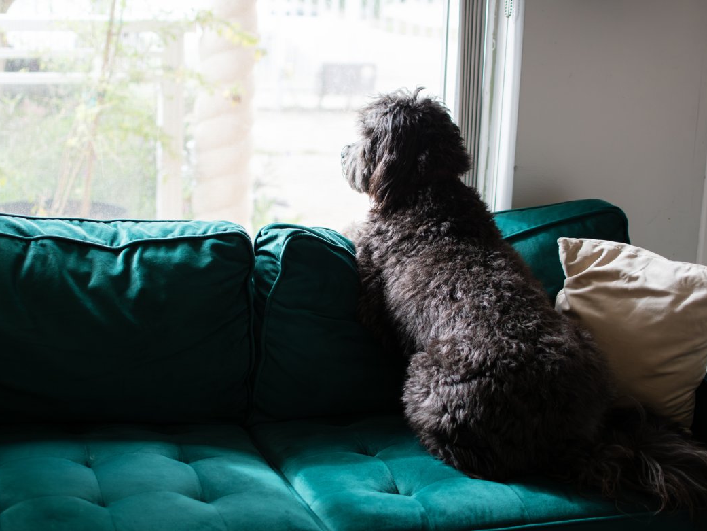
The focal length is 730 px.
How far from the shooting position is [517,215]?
7.43 feet

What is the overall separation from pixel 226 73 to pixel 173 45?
195mm

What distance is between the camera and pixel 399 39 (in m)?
2.58

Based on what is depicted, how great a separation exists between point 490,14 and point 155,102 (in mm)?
1163

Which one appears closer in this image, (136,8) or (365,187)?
(365,187)

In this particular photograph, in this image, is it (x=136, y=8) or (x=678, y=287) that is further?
(x=136, y=8)

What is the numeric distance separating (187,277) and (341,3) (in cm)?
123

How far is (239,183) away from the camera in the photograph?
261 centimetres

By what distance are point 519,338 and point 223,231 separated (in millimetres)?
798

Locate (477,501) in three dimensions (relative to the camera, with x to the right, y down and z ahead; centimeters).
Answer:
(25, 47, 147)

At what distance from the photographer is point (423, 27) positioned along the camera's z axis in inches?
101

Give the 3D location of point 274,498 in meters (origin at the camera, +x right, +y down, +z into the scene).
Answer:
(-0.16, 0.46, 1.45)

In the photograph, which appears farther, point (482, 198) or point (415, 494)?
point (482, 198)

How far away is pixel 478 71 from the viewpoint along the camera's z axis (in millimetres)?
2455

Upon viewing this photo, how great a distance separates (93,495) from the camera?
1385 millimetres

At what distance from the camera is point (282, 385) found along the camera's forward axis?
6.12ft

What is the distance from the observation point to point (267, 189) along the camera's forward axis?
2653mm

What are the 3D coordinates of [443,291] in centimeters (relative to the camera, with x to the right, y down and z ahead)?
(21, 6, 168)

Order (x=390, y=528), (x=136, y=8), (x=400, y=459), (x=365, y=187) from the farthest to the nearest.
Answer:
(x=136, y=8) → (x=365, y=187) → (x=400, y=459) → (x=390, y=528)

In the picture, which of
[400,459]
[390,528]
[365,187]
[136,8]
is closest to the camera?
[390,528]

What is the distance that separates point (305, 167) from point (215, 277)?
3.22ft

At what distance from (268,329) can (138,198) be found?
37.0 inches

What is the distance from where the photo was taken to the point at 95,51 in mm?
2357
